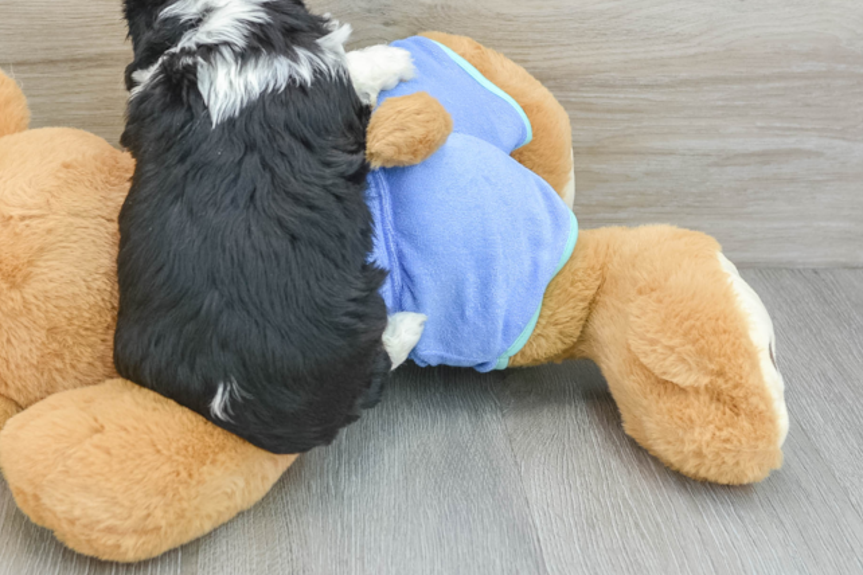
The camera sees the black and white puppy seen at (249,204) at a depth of 19.0 in.
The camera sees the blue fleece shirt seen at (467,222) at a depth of 20.9 in.
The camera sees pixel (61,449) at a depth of 19.0 in.
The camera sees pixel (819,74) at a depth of 26.6 in.
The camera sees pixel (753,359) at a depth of 20.3 in.
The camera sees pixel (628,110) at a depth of 27.2 in.
